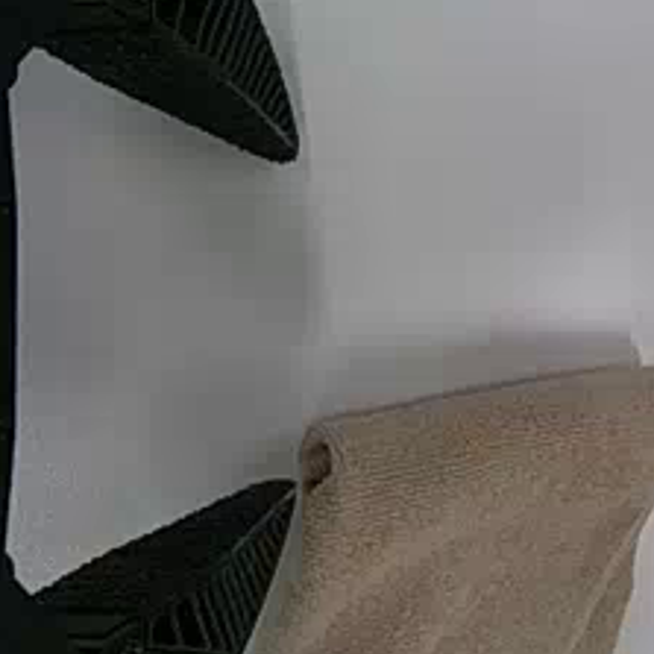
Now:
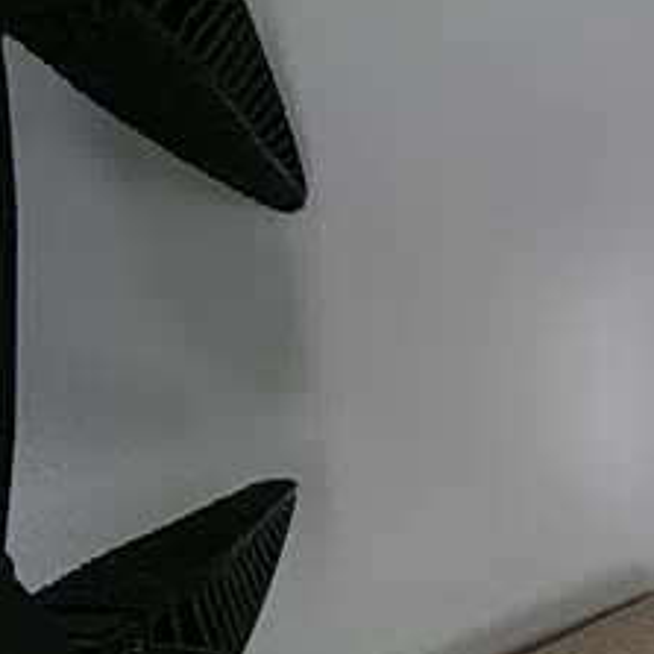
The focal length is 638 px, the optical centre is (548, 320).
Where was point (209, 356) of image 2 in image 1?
[152, 402]
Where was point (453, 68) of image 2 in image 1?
[374, 148]
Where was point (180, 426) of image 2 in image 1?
[125, 463]
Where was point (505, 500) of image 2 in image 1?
hidden
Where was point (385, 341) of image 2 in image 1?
[316, 384]
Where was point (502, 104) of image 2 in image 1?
[422, 176]
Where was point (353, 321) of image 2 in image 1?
[285, 368]
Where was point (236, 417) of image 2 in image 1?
[177, 454]
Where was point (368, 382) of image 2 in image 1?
[300, 421]
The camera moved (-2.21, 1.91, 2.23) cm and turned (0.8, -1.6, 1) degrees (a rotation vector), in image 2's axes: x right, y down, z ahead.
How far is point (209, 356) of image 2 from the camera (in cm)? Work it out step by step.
Match in image 1: (152, 402)
Lens distortion: small
With the camera's turn undone = (152, 402) rotated by (-0.8, 1.6, -1) degrees = (177, 416)
Parallax in y = 416 - 356 = 60 px
Pixels from centre = 416 - 320 = 96 px
Depth = (focal length * move down - pixels from centre * move ahead) / parallax = (638 * 1.91 - 96 * 2.23) / 60 = (1218.58 - 214.08) / 60 = 1004.5 / 60 = 16.7 cm
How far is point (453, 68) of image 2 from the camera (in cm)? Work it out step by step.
Match in image 1: (374, 148)
Lens distortion: small
With the camera's turn undone = (374, 148) rotated by (-0.8, 1.6, -1) degrees = (391, 162)
Parallax in y = 162 - 68 = 94 px
Pixels from centre = 162 - 320 = -158 px
Depth = (focal length * move down - pixels from centre * move ahead) / parallax = (638 * 1.91 - (-158) * 2.23) / 94 = (1218.58 - (-352.34)) / 94 = 1570.92 / 94 = 16.7 cm
